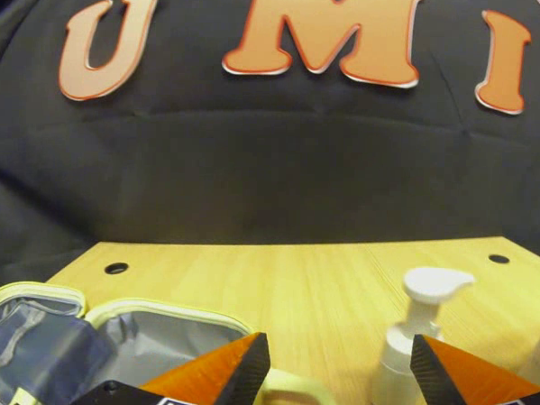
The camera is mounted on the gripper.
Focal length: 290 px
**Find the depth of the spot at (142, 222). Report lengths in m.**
Approx. 0.647 meters.

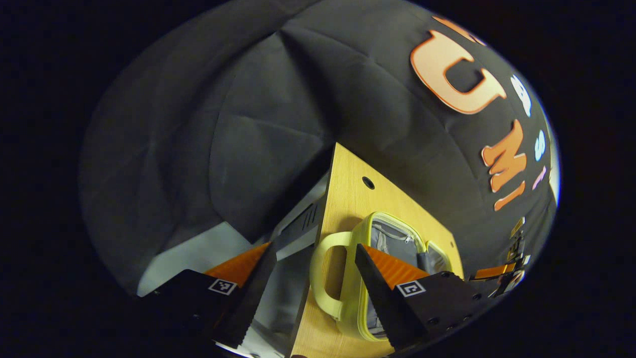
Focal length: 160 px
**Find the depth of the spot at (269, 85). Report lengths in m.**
Approx. 0.374 meters.

